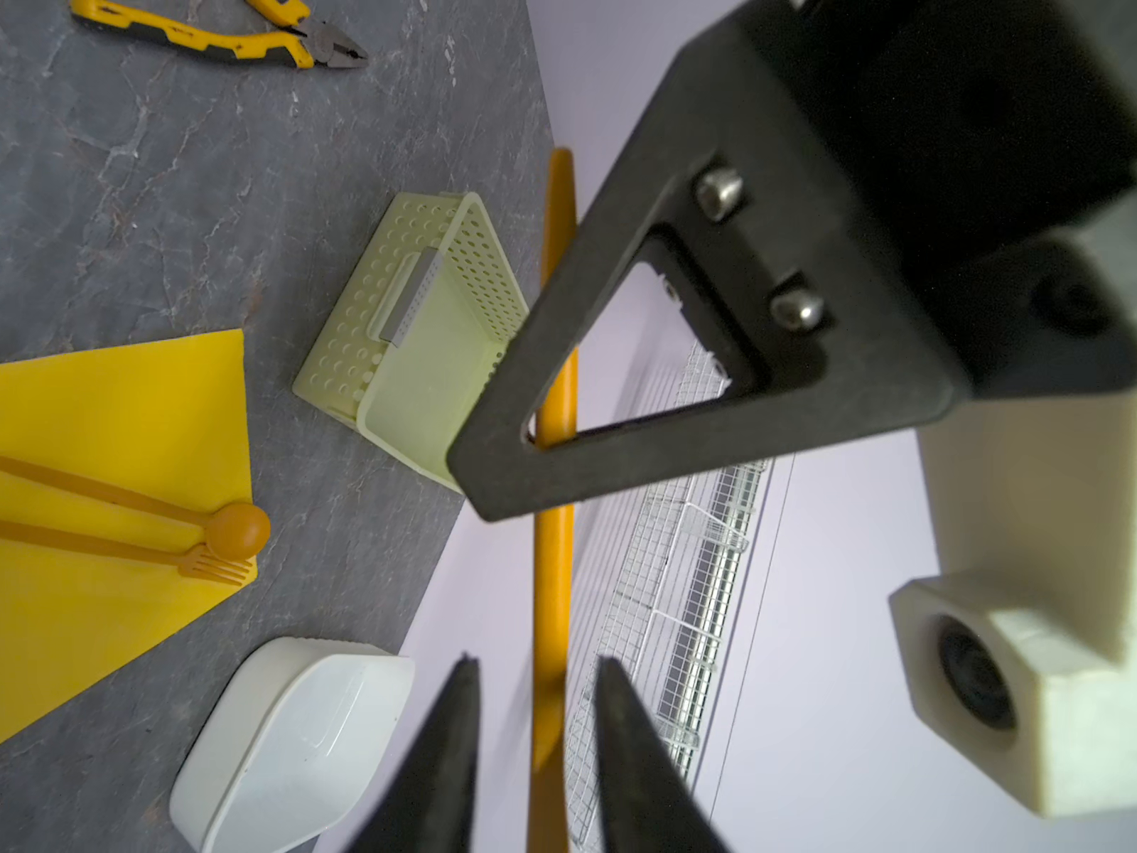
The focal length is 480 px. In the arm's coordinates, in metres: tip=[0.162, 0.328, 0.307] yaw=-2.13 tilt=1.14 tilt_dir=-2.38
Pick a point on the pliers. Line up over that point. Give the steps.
Pliers: pixel (200, 36)
Where the gripper would land: (530, 683)
Offset right in the image ≈ 0.172 m (as if seen from straight overhead; perspective puts the point's pixel left of the landing spot)
Offset up in the image ≈ 0.079 m
Image right, in the arm's axes = (cos(yaw), sin(yaw)) = (cos(-2.13), sin(-2.13)) = (-0.531, -0.848)
Image up, in the arm's axes = (-sin(yaw), cos(yaw)) = (0.848, -0.531)
Move = offset right * image right + offset up * image up = 0.172 * (-0.531, -0.848) + 0.079 * (0.848, -0.531) = (-0.024, -0.188) m
Goal = tip + move = (0.162, 0.328) + (-0.024, -0.188) = (0.138, 0.140) m
Distance to move = sqrt((-0.024)^2 + (-0.188)^2) = 0.190 m
Lined up before the move (within 0.02 m)? 0.190 >= 0.02, so no
